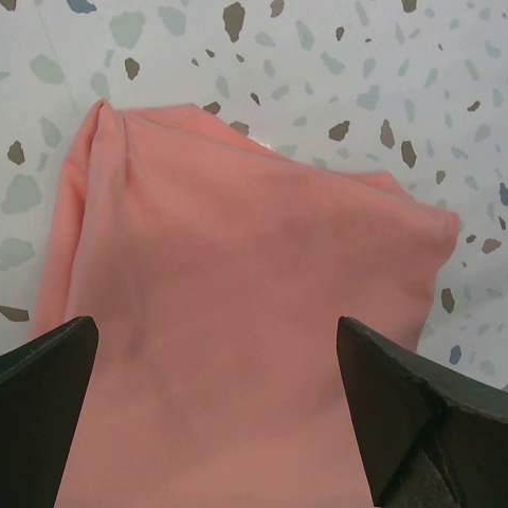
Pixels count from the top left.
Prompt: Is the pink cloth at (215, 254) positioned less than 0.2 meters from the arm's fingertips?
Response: Yes

